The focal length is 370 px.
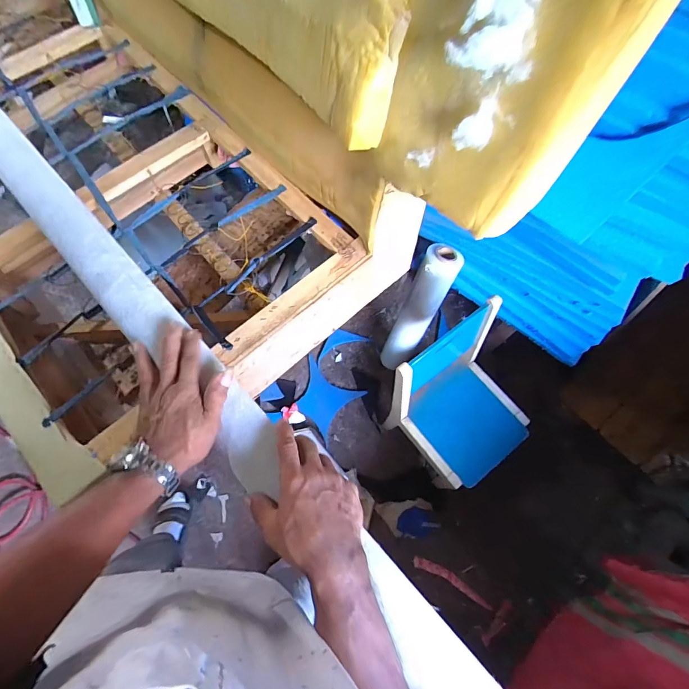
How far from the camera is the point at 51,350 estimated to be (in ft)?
2.90

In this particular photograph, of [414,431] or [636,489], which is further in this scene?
[636,489]

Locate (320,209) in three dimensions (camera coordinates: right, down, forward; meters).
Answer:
(-0.052, -0.286, 0.779)

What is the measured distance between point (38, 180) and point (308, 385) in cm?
94.2

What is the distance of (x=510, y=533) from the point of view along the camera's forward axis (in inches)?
45.07

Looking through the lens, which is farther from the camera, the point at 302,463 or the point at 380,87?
the point at 380,87

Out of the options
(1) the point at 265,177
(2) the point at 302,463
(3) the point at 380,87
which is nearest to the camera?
(2) the point at 302,463

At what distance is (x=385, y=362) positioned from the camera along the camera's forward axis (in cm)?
132.7

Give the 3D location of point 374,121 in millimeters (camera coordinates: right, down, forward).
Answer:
(41, -304, 499)

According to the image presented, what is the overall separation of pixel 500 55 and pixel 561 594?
1.24 meters

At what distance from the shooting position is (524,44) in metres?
0.34

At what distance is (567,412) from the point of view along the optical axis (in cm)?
125.3

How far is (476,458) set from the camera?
1066mm

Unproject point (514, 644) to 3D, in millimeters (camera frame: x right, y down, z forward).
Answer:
(476, 839, 1027)

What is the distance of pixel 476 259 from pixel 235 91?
0.70 meters

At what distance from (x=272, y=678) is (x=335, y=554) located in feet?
0.31

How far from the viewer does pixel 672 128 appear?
596 millimetres

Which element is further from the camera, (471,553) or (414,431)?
(471,553)

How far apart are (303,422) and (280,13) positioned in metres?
1.06

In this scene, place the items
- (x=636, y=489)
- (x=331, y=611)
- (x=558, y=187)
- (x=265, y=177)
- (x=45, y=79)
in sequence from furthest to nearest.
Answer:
1. (x=636, y=489)
2. (x=45, y=79)
3. (x=265, y=177)
4. (x=558, y=187)
5. (x=331, y=611)

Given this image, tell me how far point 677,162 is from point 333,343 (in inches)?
40.61

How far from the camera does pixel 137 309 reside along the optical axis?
19.50 inches

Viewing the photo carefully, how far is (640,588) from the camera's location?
33.52 inches
